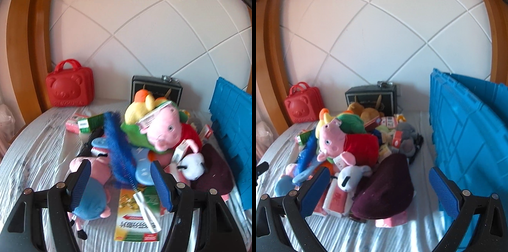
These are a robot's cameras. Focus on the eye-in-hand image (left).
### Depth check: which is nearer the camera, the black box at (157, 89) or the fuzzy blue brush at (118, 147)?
the fuzzy blue brush

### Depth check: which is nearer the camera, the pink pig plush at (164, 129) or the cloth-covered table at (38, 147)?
the pink pig plush

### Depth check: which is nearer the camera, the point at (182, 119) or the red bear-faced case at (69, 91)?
the point at (182, 119)

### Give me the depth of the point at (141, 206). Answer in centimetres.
17.9 cm

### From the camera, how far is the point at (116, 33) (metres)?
0.540 m

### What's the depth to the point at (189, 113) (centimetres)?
69.9 cm

